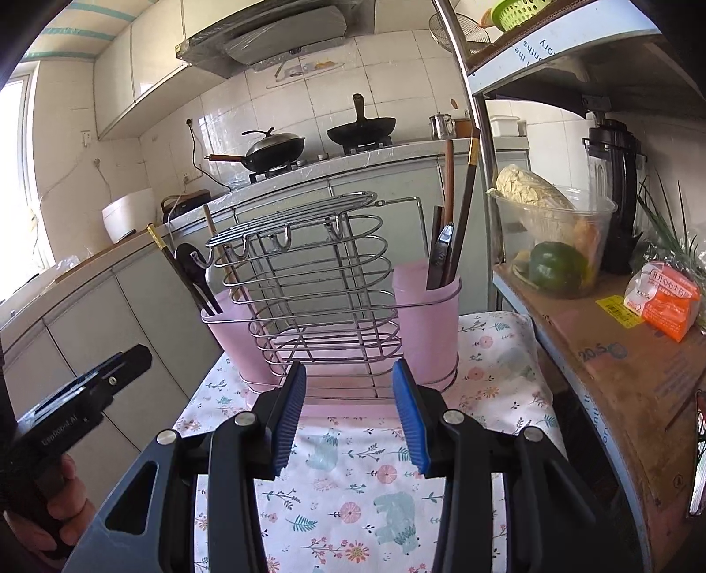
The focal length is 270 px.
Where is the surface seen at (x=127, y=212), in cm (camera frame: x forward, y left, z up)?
(91.0, 106.0, 41.1)

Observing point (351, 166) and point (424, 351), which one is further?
point (351, 166)

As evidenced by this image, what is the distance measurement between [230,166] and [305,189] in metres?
0.829

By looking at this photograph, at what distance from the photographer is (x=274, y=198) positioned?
92.5 centimetres

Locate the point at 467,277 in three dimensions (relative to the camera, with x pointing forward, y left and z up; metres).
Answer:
(1.021, -0.467, 0.089)

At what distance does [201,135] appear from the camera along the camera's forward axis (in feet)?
4.153

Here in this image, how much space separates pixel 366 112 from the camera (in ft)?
3.952

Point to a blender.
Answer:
[618,190]

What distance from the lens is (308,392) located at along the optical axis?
315 mm

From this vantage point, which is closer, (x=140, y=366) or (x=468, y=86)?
(x=140, y=366)

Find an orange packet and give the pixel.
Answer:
[666, 300]

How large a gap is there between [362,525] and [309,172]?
3.134 feet

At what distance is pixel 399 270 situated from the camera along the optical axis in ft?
0.775

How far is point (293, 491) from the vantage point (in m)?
0.228

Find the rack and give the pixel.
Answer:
(318, 291)

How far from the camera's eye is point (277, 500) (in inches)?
8.65

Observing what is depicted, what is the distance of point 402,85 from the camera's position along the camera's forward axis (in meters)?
1.106

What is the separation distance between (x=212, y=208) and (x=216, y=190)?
64.7cm

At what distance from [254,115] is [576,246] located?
1604 millimetres

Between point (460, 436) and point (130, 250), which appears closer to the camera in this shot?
point (460, 436)
